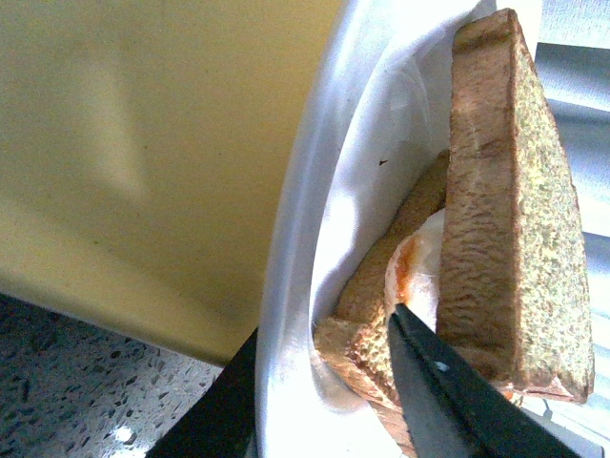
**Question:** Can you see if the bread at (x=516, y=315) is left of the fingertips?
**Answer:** no

